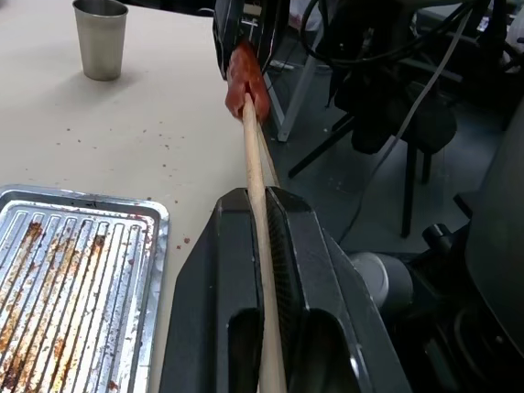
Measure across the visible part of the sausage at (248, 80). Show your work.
Physical size ≈ 1.8 cm
Opposite edges: (227, 79), (264, 81)
Size in pixels = √((264 − 227)² + (81 − 79)²) = 37 px
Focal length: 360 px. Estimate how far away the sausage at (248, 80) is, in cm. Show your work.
Distance from the camera = focal length × physical size ÷ size in pixels = 360 × 1.8 ÷ 37 = 17.5 cm
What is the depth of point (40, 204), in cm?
28.5
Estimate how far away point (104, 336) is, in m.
0.220
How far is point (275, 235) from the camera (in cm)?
7.8
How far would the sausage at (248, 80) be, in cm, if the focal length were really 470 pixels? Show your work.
Distance from the camera = focal length × physical size ÷ size in pixels = 470 × 1.8 ÷ 37 = 22.9 cm
